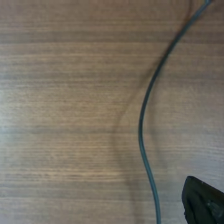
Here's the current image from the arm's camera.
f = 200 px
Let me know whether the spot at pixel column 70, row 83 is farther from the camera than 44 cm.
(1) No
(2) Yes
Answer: 1
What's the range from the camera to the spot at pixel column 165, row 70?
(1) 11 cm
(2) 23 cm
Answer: 2
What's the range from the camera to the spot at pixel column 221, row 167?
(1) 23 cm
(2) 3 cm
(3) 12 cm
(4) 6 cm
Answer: 1
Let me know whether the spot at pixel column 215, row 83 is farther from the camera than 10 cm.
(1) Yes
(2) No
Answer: 1
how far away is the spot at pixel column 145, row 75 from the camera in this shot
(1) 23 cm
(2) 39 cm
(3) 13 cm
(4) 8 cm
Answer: 1
